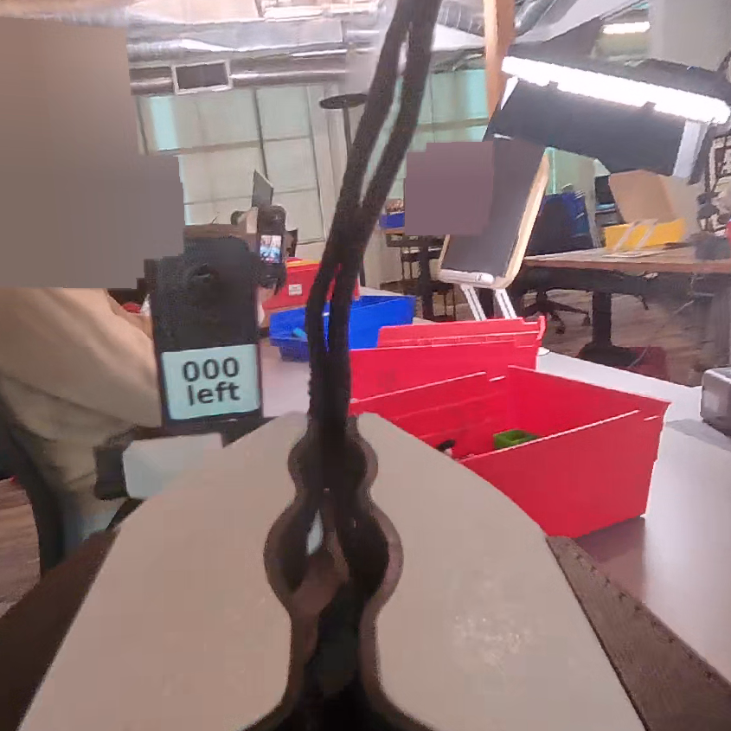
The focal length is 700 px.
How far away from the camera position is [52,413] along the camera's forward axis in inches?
42.27

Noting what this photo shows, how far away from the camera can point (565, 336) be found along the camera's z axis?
466.2 centimetres

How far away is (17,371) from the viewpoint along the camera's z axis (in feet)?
3.405

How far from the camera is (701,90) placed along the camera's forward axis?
88.8 centimetres

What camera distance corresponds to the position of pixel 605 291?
10.313ft

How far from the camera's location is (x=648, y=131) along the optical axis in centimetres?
91.2
